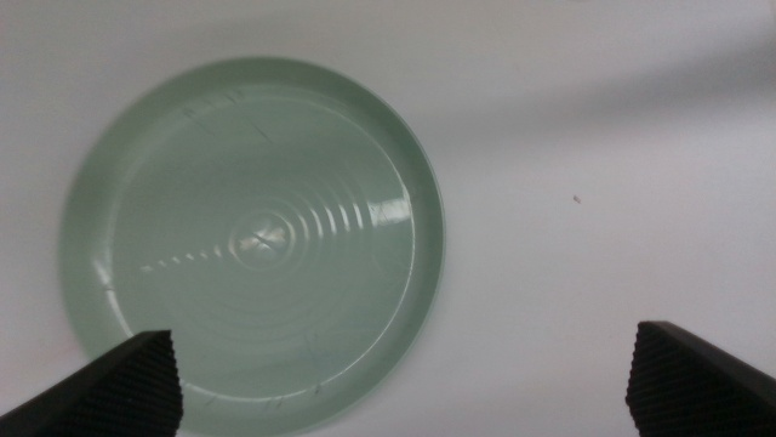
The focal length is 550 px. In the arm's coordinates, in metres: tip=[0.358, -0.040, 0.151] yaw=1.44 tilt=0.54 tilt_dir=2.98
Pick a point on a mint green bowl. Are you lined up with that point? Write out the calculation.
Mint green bowl: pixel (251, 240)
Going straight down, the gripper lands at: (393, 347)
Error right in the image ~ -0.069 m
Error up in the image ~ 0.050 m
Image right, in the arm's axes = (cos(yaw), sin(yaw)) = (cos(1.44), sin(1.44)) = (0.130, 0.991)
Image up, in the arm's axes = (-sin(yaw), cos(yaw)) = (-0.991, 0.130)
Move = error right * image right + error up * image up = -0.069 * (0.130, 0.991) + 0.050 * (-0.991, 0.130) = (-0.059, -0.062) m
Goal = tip + move = (0.358, -0.040) + (-0.059, -0.062) = (0.299, -0.102) m
Distance to move = sqrt((-0.059)**2 + (-0.062)**2) = 0.086 m
Lined up (within 0.02 m)? 0.086 >= 0.02, so no
